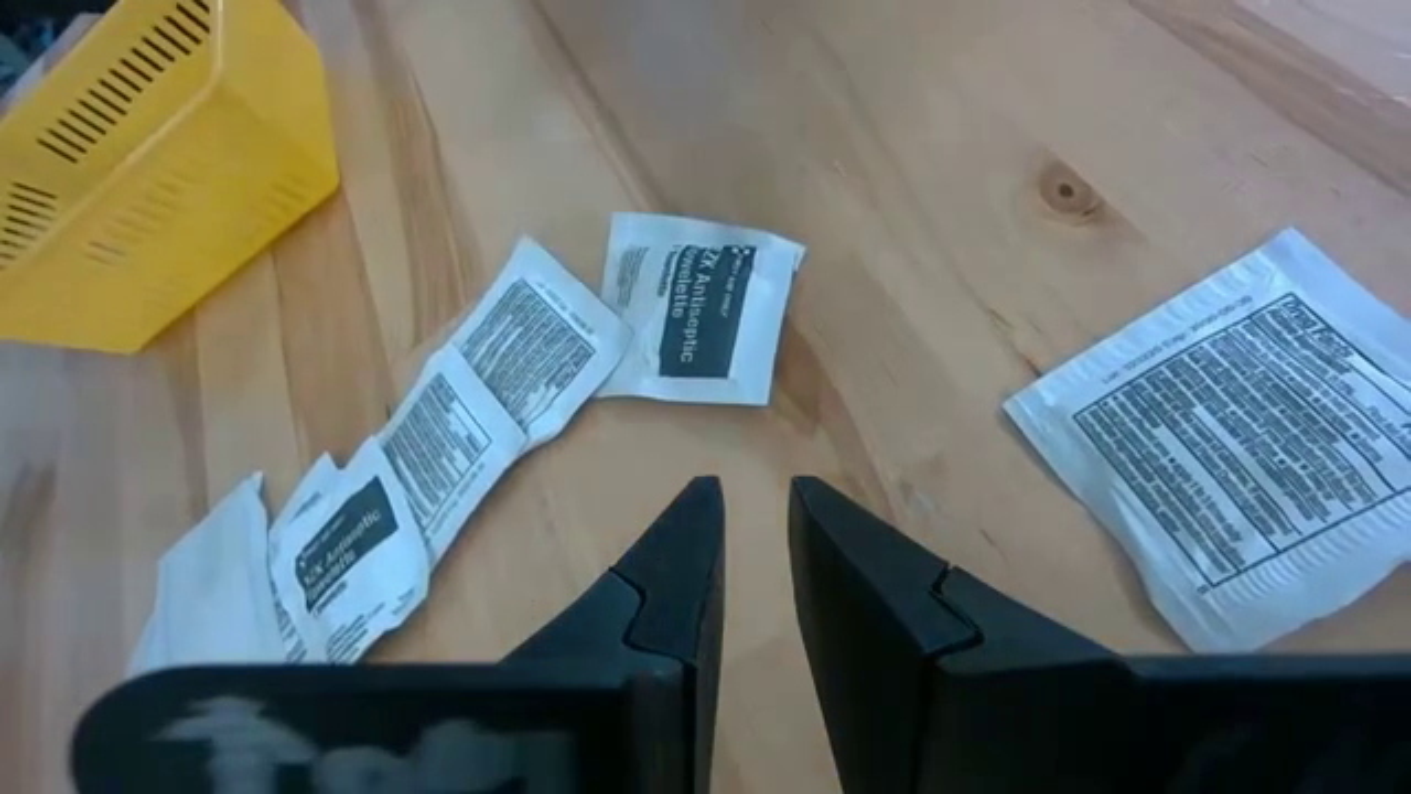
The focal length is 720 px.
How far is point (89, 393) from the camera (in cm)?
30.8
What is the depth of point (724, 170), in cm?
18.8
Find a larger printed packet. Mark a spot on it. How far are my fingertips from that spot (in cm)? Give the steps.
Where the fingertips would meet: at (771, 518), depth ≈ 10.9 cm
Larger printed packet: at (1235, 477), depth ≈ 11.6 cm
Forward = object depth - fingertip depth = 11.6 - 10.9 = 0.7 cm
Right of the fingertips ≈ 7.6 cm
Down from the fingertips ≈ -0.5 cm
Straight-line distance = √(forward² + right² + down²) = √(0.7² + 7.6² + (-0.5)²) = 7.6 cm
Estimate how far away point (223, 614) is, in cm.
21.7
